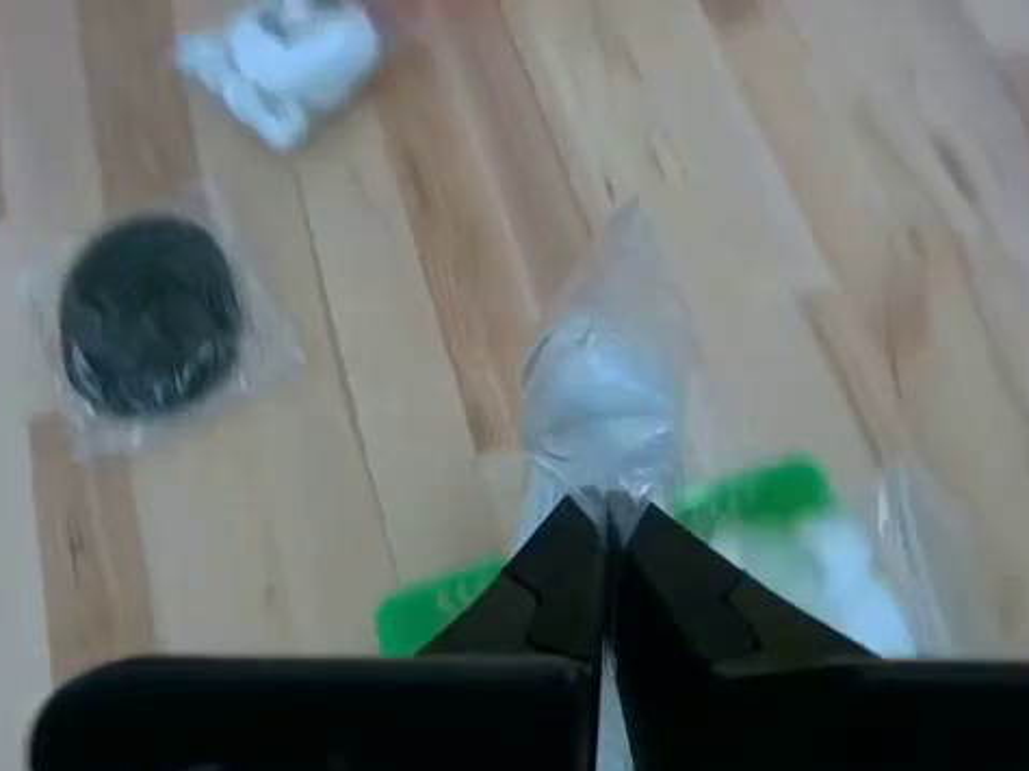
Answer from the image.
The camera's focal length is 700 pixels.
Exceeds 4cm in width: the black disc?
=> yes
